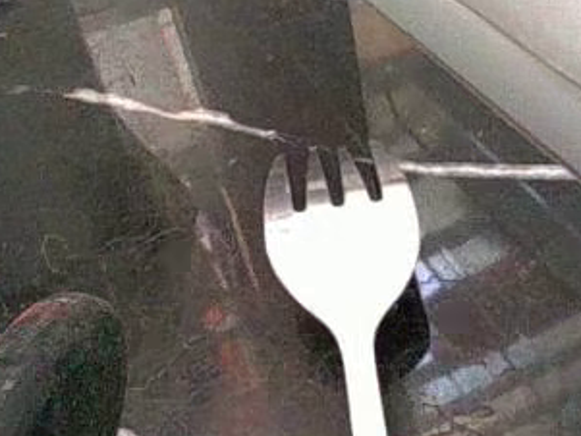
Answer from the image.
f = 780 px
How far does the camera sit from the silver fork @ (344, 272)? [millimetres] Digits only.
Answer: 121
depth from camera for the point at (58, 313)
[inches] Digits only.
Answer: 3.6
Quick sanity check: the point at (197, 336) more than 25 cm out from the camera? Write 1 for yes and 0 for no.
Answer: 0
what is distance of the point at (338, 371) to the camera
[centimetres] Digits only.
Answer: 11.8
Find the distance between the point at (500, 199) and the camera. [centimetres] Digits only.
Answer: 14.0
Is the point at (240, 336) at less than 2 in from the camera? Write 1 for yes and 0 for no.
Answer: 0
